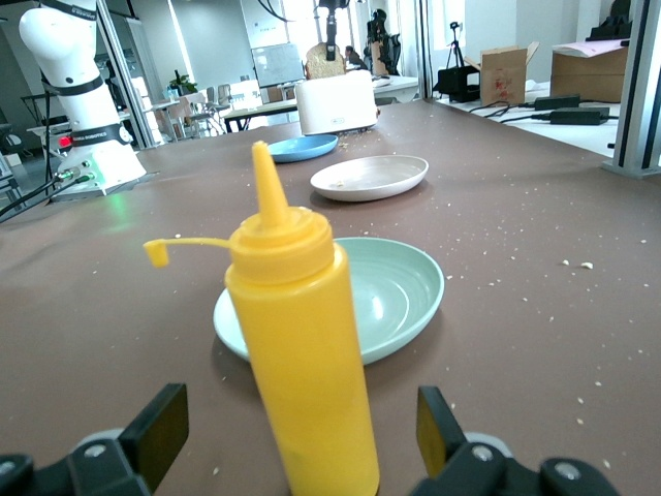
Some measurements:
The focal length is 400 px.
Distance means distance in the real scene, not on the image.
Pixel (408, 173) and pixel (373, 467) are 548 millimetres apart.
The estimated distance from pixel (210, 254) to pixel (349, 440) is 398 millimetres.
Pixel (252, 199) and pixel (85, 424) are 492 millimetres apart.
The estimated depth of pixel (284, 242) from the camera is 134 millimetres.
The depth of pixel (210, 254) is 526 millimetres.
